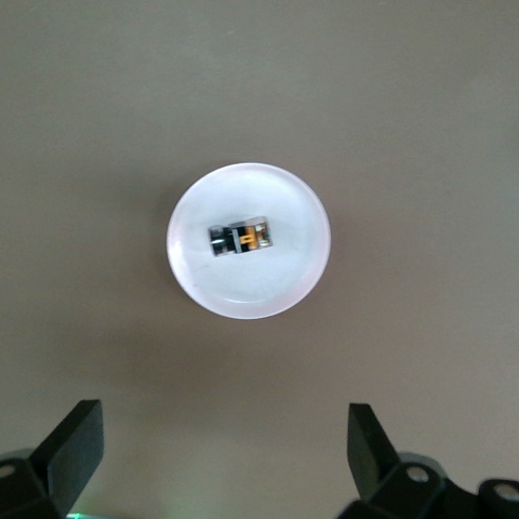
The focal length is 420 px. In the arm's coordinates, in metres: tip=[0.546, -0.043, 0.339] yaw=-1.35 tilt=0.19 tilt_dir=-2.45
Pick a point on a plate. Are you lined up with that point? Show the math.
Plate: at (257, 283)
Where the gripper would land: (219, 237)
Offset right in the picture: about 0.044 m
Offset up in the picture: about -0.064 m
Picture right, in the arm's axes = (cos(yaw), sin(yaw)) = (cos(-1.35), sin(-1.35)) = (0.219, -0.976)
Picture up, in the arm's axes = (-sin(yaw), cos(yaw)) = (0.976, 0.219)
Move = offset right * picture right + offset up * picture up = 0.044 * (0.219, -0.976) + (-0.064) * (0.976, 0.219) = (-0.053, -0.057) m
Target = tip + move = (0.546, -0.043) + (-0.053, -0.057) = (0.493, -0.100) m
Distance to move = sqrt((-0.053)^2 + (-0.057)^2) = 0.078 m
Lined up (within 0.02 m)? 0.078 >= 0.02, so no
